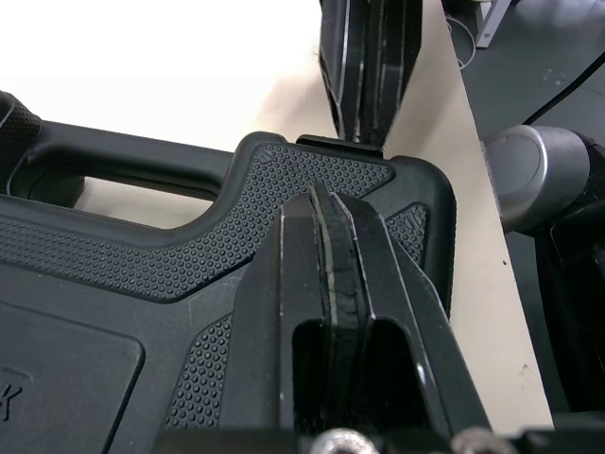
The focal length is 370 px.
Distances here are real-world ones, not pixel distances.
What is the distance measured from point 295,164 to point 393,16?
5.5cm

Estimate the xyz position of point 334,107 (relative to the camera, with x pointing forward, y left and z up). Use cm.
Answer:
(12.5, -1.1, 4.0)

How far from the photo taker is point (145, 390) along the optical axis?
7.8 cm

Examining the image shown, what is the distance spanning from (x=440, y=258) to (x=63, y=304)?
9.5 centimetres

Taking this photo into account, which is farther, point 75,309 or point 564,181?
point 564,181

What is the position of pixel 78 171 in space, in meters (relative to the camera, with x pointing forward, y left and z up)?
(0.142, 0.086, 0.021)

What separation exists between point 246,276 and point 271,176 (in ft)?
0.144

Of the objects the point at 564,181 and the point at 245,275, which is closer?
the point at 245,275

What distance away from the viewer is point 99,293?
9.1 centimetres

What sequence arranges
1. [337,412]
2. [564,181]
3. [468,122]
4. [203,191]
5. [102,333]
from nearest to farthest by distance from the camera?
[337,412], [102,333], [203,191], [468,122], [564,181]

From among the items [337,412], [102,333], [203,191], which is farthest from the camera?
[203,191]

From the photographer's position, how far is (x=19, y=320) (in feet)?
0.289

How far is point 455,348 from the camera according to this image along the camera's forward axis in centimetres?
5.7

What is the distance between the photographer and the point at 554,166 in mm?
294

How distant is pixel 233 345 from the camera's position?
58 millimetres

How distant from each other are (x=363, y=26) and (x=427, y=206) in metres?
0.060

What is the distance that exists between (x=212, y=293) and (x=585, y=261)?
0.301 meters

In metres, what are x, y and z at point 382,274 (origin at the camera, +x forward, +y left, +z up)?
(0.063, -0.014, -0.008)

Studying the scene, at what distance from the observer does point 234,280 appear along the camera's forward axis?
0.091 meters

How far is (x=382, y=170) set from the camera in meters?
0.108

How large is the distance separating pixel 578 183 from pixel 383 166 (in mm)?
279

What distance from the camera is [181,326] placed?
0.084 m

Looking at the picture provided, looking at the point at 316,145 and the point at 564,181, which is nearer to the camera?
the point at 316,145
